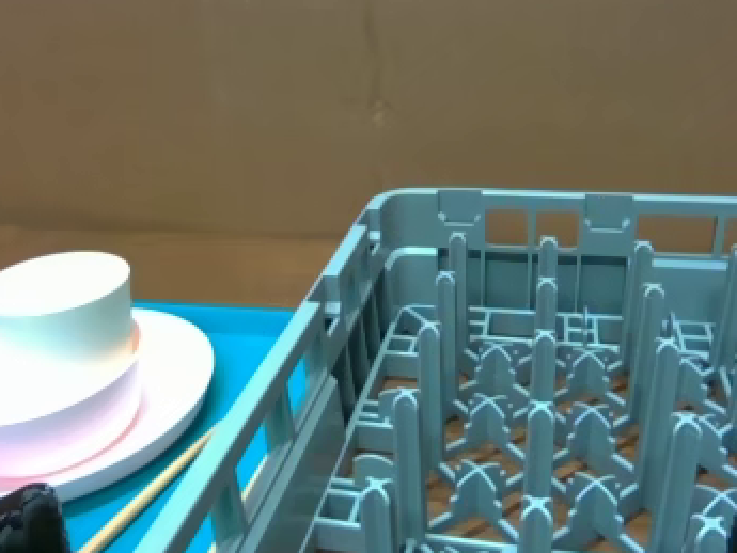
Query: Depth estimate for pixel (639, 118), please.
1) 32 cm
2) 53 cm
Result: 2) 53 cm
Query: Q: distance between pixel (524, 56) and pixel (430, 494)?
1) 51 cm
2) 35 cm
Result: 2) 35 cm
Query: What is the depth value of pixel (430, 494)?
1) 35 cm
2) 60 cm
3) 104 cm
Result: 1) 35 cm
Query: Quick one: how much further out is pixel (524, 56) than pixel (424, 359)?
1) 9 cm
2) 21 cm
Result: 2) 21 cm
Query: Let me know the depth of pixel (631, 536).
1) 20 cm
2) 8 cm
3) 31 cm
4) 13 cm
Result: 3) 31 cm
